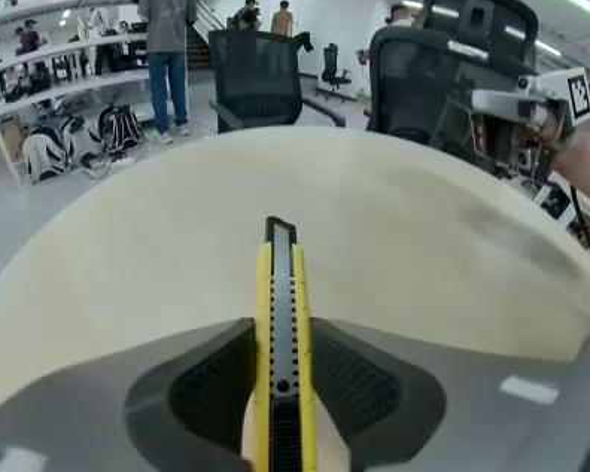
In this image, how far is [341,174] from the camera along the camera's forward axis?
0.337 m

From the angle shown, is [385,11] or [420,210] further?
[385,11]

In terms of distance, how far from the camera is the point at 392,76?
52.2 centimetres

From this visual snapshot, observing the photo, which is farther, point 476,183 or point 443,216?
point 476,183

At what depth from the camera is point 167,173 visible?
268mm

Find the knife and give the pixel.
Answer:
(280, 274)

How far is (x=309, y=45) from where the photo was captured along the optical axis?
4.121 meters

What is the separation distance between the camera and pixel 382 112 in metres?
0.621

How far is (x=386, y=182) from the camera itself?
0.343m

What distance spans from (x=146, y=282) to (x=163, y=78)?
7.297ft

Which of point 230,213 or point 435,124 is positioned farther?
point 435,124

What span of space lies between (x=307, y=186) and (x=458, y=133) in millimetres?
536

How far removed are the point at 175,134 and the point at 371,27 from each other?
4.298m

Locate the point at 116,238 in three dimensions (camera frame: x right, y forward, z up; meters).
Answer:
(-0.170, 0.181, -0.007)

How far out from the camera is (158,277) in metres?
0.166

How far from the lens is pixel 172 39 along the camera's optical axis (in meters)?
1.317

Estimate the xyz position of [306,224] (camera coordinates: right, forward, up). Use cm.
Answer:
(1.2, 24.4, 1.3)

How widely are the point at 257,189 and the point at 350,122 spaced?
3.581 m
